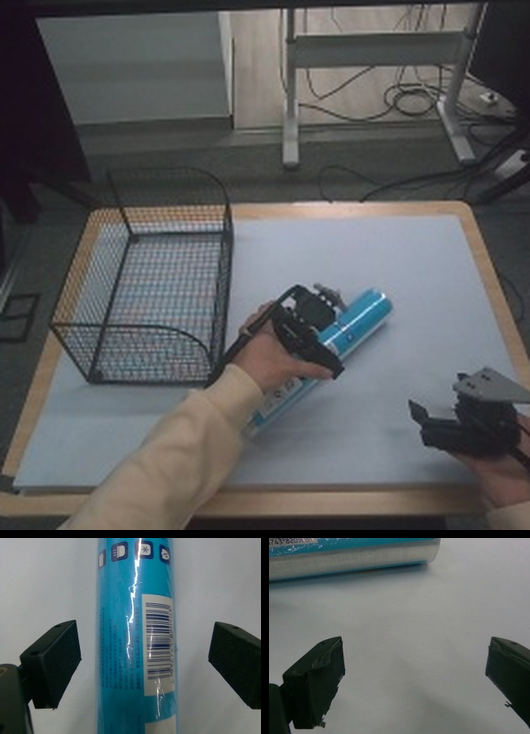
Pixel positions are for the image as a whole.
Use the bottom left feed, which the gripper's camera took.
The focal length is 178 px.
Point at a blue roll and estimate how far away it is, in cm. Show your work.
Position in the image: (135, 639)
Endpoints: (99, 635), (175, 635)
Span in the image = 175 - 99 = 76 px
True span ≈ 4.8 cm
Distance = focal length × true span / span in the image = 178 × 4.8 / 76 = 11.2 cm
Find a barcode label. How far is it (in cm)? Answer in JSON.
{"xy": [158, 644], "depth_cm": 10.4}
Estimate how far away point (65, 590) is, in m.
0.165
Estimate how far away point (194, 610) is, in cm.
16.3
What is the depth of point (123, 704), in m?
0.100
